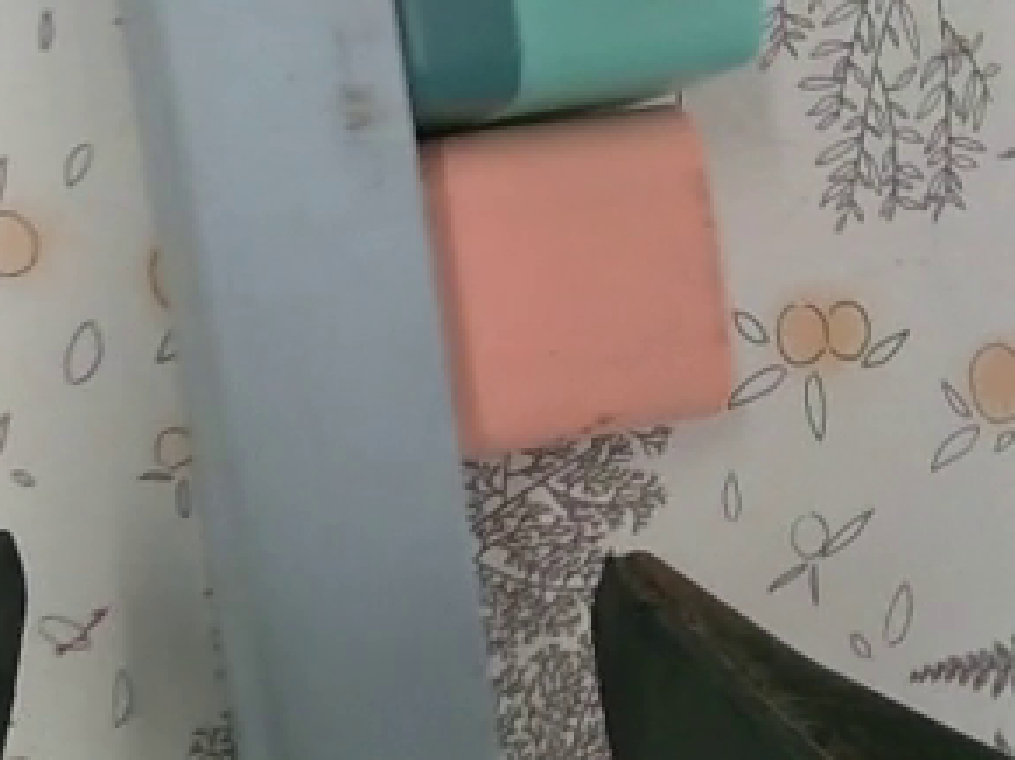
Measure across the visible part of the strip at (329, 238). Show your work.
Physical span ≈ 3.0 cm
Endpoints: (164, 264), (424, 224)
Apparent span = √((424 − 164)² + (264 − 224)²) = 263 px
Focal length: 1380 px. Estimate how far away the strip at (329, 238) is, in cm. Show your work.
Depth = focal length × physical span / apparent span = 1380 × 3.0 / 263 = 15.7 cm
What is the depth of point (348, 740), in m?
0.158
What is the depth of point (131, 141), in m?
0.190
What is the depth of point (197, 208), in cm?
15.3
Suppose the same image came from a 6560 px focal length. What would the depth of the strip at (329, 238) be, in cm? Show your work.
Depth = focal length × physical span / apparent span = 6560 × 3.0 / 263 = 74.8 cm
